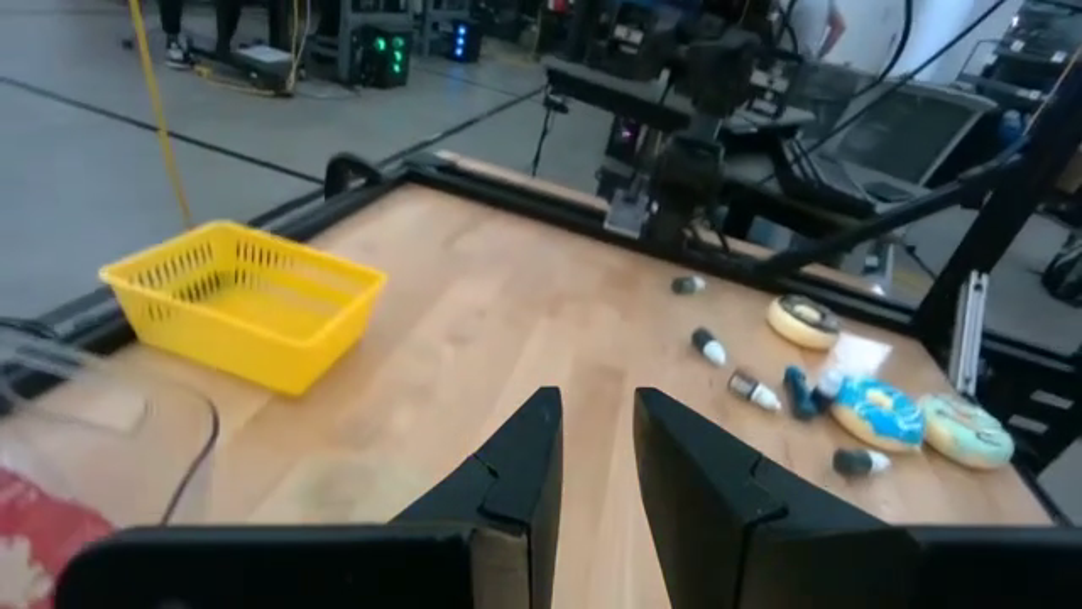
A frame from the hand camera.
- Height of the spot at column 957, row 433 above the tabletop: 2.2 centimeters
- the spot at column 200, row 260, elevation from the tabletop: 3.8 centimeters
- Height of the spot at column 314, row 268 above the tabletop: 4.5 centimeters
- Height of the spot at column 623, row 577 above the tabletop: 0.0 centimeters
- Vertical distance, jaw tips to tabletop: 21.1 centimeters
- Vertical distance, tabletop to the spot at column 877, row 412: 2.4 centimeters
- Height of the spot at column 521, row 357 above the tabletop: 0.0 centimeters
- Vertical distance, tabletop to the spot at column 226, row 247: 4.1 centimeters
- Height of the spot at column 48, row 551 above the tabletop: 5.7 centimeters
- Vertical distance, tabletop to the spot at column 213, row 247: 4.3 centimeters
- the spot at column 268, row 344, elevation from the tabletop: 4.8 centimeters
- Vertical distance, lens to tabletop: 28.1 centimeters
